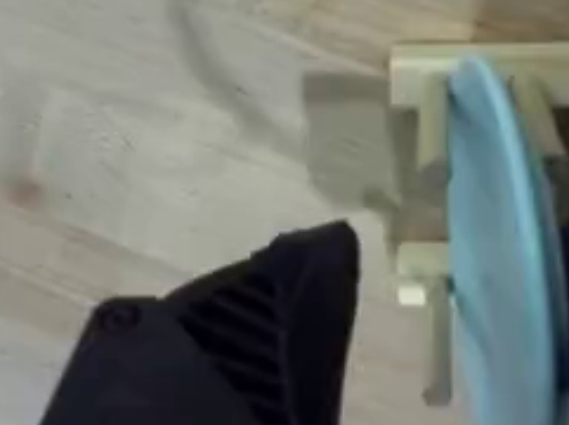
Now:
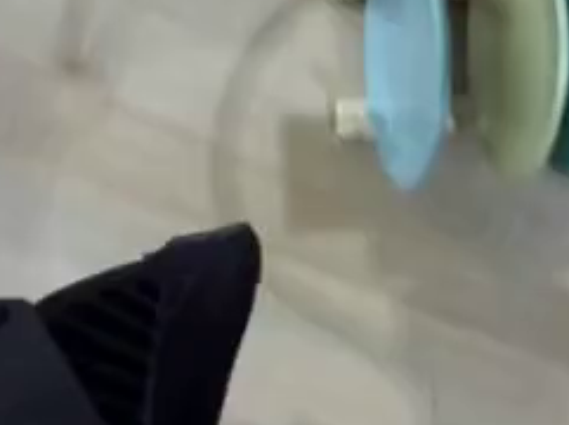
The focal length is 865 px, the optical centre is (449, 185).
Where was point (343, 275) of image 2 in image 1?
out of view
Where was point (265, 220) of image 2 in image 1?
hidden
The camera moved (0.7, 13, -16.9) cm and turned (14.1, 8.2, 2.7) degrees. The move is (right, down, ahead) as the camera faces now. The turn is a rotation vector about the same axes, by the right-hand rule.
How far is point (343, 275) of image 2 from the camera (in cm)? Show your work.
Same point in image 1: out of view, so can't triangulate
Depth ≈ 45.3 cm
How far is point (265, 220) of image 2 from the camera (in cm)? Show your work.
Same point in image 1: hidden, so can't triangulate
Depth ≈ 44.1 cm
